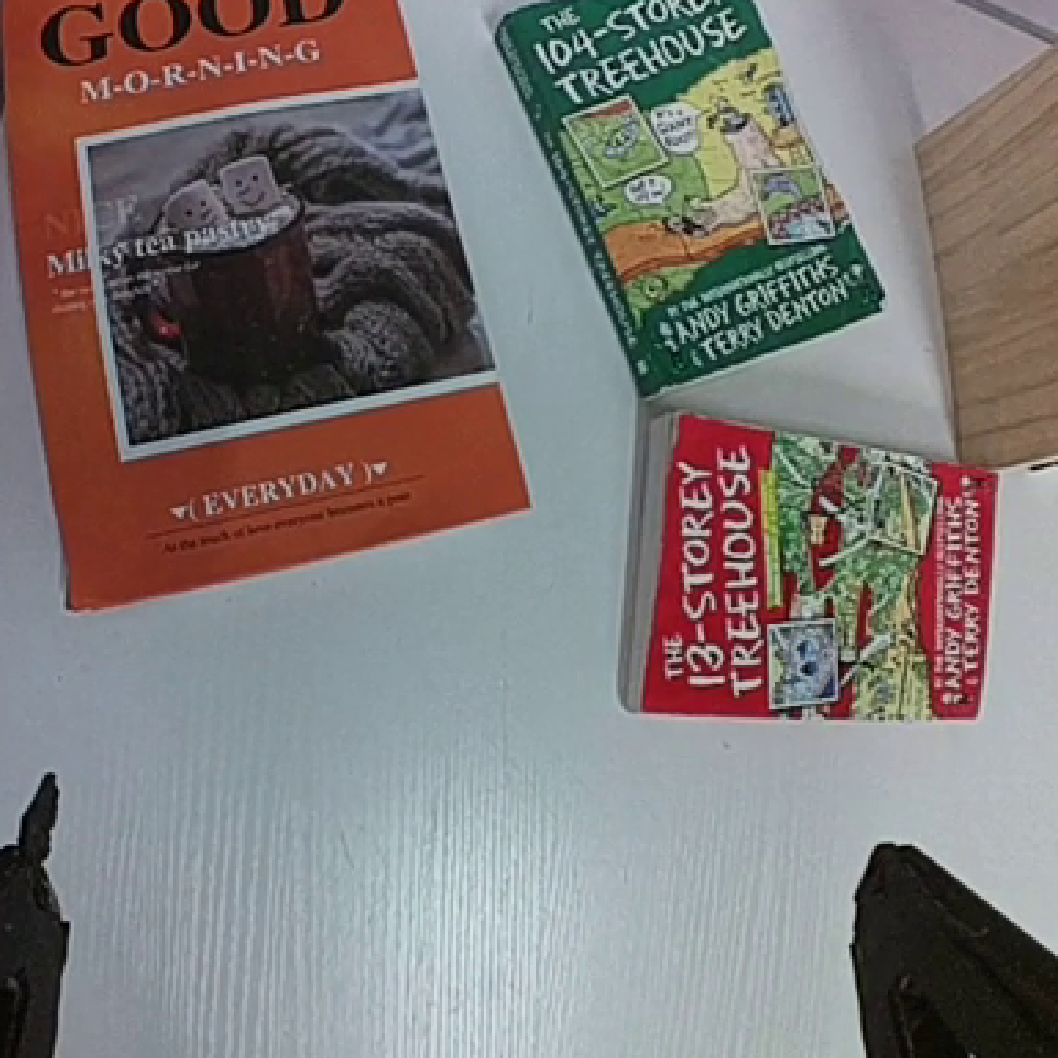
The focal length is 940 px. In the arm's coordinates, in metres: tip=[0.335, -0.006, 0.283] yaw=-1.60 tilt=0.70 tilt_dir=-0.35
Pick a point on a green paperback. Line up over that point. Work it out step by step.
Green paperback: pixel (691, 169)
Where the gripper would land: (286, 710)
Gap right in the picture ≈ 0.173 m
Gap up in the picture ≈ 0.244 m
Picture right, in the arm's axes = (cos(yaw), sin(yaw)) = (cos(-1.60), sin(-1.60)) = (-0.029, -1.000)
Picture up, in the arm's axes = (-sin(yaw), cos(yaw)) = (1.000, -0.029)
Move = gap right × picture right + gap up × picture up = 0.173 × (-0.029, -1.000) + 0.244 × (1.000, -0.029) = (0.239, -0.180) m
Target = tip + move = (0.335, -0.006) + (0.239, -0.180) = (0.574, -0.186) m
Distance to move = √(0.239² + (-0.180)²) = 0.299 m
Lined up before moving (within 0.02 m)? 0.299 ≥ 0.02, so no
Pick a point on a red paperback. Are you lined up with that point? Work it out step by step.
Red paperback: pixel (814, 567)
Where the gripper would land: (286, 710)
Gap right in the picture ≈ 0.233 m
Gap up in the picture ≈ 0.060 m
Picture right, in the arm's axes = (cos(yaw), sin(yaw)) = (cos(-1.60), sin(-1.60)) = (-0.029, -1.000)
Picture up, in the arm's axes = (-sin(yaw), cos(yaw)) = (1.000, -0.029)
Move = gap right × picture right + gap up × picture up = 0.233 × (-0.029, -1.000) + 0.060 × (1.000, -0.029) = (0.053, -0.235) m
Target = tip + move = (0.335, -0.006) + (0.053, -0.235) = (0.388, -0.241) m
Distance to move = √(0.053² + (-0.235)²) = 0.241 m
Lined up (within 0.02 m)? 0.241 ≥ 0.02, so no
